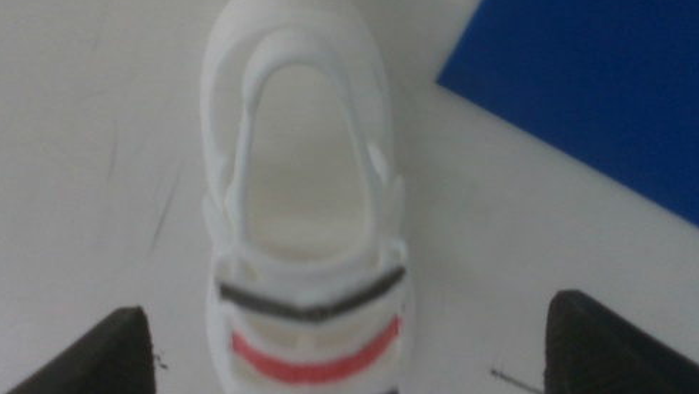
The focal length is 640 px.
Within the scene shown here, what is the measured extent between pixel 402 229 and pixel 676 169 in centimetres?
8.4

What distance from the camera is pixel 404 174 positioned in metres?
0.185

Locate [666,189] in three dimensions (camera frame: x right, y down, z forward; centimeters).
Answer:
(9.5, -0.2, 19.5)

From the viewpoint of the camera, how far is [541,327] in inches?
7.97

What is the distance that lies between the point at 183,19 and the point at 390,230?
3.11 inches

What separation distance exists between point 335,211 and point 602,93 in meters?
0.083

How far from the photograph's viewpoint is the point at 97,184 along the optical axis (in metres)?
0.176

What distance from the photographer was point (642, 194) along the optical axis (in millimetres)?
195

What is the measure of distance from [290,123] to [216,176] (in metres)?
0.025

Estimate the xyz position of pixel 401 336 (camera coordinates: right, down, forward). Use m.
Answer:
(0.015, 0.041, 0.191)

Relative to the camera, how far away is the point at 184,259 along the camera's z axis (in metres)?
0.184

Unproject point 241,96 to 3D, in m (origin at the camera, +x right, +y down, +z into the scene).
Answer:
(-0.028, -0.026, 0.167)

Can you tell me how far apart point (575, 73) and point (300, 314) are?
10.2 cm

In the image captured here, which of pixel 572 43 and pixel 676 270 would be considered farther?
pixel 676 270

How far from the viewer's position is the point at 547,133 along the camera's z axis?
18.6cm

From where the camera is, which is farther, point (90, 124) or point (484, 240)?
point (484, 240)

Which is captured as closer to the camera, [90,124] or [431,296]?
[90,124]

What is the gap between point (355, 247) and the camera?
0.171 meters

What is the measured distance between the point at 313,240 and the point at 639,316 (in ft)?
0.354

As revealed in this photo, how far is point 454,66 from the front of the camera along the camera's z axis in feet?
0.584

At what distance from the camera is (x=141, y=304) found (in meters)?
0.186
